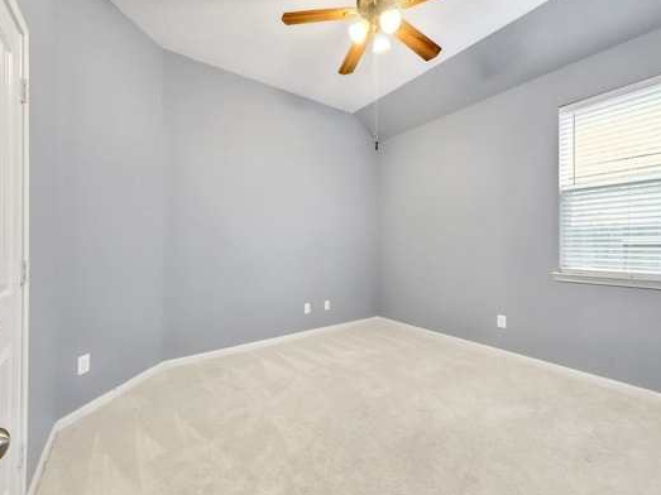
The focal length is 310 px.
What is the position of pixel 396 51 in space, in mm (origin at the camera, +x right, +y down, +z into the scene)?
(590, -1779, 2748)

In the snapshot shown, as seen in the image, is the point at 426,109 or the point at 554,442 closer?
the point at 554,442

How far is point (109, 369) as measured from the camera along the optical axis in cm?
224

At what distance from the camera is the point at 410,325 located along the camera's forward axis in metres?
3.98

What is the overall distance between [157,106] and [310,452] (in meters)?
2.88

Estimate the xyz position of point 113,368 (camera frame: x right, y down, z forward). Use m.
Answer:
(-1.59, 0.87, 2.27)

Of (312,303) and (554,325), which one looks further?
(312,303)

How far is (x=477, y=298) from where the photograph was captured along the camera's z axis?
3300 mm

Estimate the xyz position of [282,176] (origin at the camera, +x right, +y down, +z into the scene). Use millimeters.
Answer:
(-548, -814, 3471)

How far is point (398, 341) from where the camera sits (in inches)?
139

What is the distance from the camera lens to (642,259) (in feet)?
7.64

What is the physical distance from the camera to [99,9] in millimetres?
2075

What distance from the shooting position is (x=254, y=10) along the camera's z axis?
222 cm

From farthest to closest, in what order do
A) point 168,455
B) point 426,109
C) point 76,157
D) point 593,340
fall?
point 426,109 → point 593,340 → point 76,157 → point 168,455

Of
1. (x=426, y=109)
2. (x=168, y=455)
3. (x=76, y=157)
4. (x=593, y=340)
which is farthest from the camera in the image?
(x=426, y=109)

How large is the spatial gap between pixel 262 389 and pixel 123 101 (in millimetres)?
2449

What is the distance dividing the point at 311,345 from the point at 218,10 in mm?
3116

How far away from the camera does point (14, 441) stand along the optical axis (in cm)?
117

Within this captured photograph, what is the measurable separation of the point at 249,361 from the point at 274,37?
2.88 metres

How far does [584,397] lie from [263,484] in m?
2.30

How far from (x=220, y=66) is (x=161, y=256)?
1.91 meters

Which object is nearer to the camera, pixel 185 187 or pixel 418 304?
pixel 185 187

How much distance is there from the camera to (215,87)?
296cm
